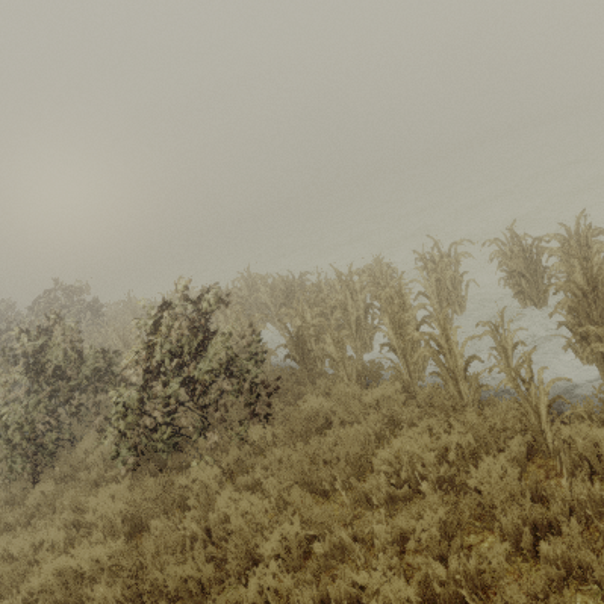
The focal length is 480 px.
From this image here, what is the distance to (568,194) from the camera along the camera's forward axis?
19774mm

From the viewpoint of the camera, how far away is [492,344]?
9.32m

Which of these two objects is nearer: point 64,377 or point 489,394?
point 489,394

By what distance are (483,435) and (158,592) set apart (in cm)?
400

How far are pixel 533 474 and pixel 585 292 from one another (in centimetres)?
281

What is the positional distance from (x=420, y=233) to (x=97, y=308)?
14350mm

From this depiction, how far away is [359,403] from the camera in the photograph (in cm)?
769

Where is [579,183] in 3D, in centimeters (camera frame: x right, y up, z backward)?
(1127, 493, -2108)

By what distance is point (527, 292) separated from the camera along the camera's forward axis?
32.3 ft

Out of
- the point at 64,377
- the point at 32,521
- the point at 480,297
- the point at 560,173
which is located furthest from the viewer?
the point at 560,173

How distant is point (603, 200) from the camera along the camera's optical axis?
1709 cm

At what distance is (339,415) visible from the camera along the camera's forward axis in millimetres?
7617

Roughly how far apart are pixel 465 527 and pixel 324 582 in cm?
158

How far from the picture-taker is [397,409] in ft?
23.3

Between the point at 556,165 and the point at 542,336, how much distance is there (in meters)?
22.8

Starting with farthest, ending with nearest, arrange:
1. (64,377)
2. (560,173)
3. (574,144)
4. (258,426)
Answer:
(574,144) > (560,173) > (64,377) > (258,426)

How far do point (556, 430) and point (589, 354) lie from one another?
1716mm

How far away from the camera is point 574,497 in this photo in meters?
4.72

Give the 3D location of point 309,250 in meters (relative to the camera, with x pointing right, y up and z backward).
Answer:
(0.30, 3.11, -28.92)

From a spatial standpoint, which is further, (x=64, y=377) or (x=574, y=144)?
(x=574, y=144)

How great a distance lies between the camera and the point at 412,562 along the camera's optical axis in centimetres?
453

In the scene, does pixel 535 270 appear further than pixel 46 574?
Yes
